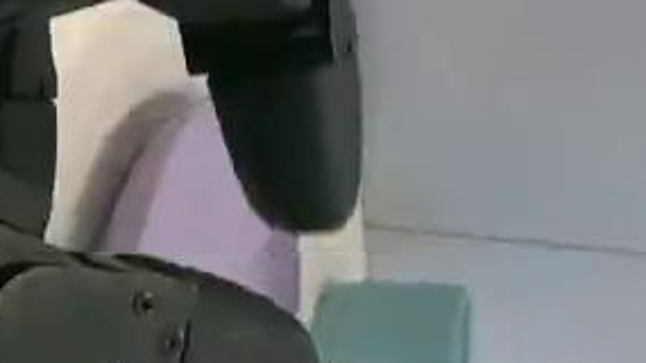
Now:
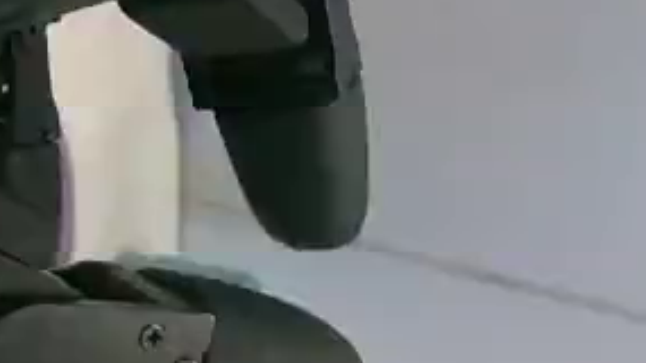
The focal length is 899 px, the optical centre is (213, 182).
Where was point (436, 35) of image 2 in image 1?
[619, 18]
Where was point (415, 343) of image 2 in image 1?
[637, 342]
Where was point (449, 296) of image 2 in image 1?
out of view
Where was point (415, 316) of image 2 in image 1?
[634, 313]
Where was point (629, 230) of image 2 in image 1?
out of view
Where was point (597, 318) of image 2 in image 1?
out of view
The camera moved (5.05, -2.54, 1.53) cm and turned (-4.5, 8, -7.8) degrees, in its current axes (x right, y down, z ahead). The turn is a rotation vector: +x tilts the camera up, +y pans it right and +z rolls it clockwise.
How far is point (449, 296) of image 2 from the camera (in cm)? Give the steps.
Match in image 1: out of view, so can't triangulate
Depth by eye: about 68.8 cm
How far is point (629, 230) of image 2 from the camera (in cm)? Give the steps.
Match in image 1: out of view, so can't triangulate
Depth by eye: about 59.7 cm
